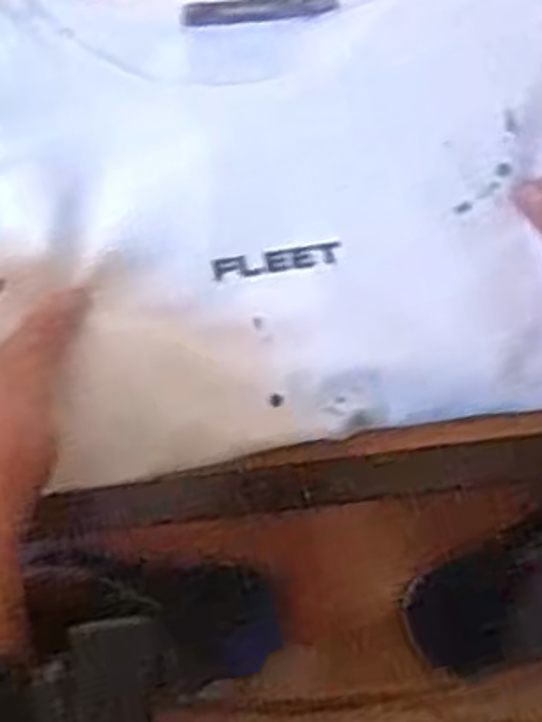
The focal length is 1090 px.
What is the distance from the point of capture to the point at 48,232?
1.570 ft

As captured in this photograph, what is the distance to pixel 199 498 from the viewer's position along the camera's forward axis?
81.2 cm

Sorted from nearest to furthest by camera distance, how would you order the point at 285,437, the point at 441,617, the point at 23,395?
the point at 23,395, the point at 285,437, the point at 441,617

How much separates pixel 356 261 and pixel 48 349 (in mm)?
142

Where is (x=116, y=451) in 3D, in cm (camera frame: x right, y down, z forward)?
(-6.7, 3.9, 46.9)

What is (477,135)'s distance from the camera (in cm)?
49.6

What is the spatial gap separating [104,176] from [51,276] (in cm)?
5.2

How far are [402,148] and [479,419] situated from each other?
0.422 feet

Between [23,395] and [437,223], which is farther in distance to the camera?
[437,223]

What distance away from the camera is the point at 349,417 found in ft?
1.545

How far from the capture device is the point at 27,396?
1.350 feet

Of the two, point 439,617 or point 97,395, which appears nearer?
point 97,395

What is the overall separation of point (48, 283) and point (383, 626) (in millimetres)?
442

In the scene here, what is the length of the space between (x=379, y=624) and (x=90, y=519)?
0.226 meters

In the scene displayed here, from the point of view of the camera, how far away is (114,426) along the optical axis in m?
0.471

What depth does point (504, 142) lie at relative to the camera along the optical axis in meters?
0.495

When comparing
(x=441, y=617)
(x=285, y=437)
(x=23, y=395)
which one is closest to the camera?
(x=23, y=395)

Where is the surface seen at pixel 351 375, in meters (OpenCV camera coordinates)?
(0.035, 0.006, 0.475)

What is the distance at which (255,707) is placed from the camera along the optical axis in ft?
2.649

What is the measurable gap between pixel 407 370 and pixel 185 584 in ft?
1.278

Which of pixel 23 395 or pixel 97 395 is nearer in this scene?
pixel 23 395

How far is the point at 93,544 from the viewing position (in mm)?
798

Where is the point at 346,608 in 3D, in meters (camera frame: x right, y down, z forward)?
(0.056, 0.184, 0.812)
